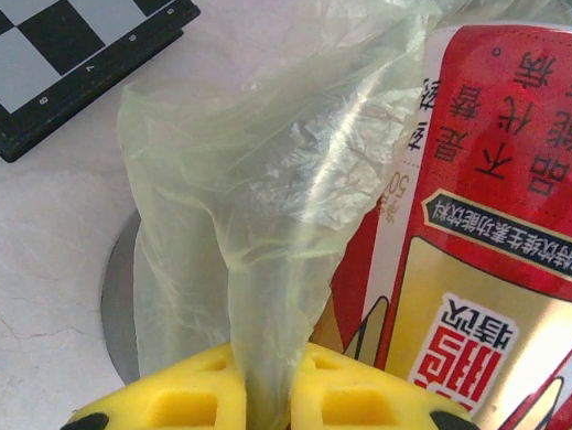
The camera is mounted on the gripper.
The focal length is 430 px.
How far is pixel <471, 106> from me, looking through this camera (inches)?
4.0in
Distance from pixel <3, 380> to pixel <536, 361> (inches)?
12.6in
Next: pixel <442, 206> or pixel <54, 382>, which is closer to the camera?
pixel <442, 206>
Okay, pixel <536, 361> versus pixel <3, 380>: which one's closer to the camera?
pixel <536, 361>
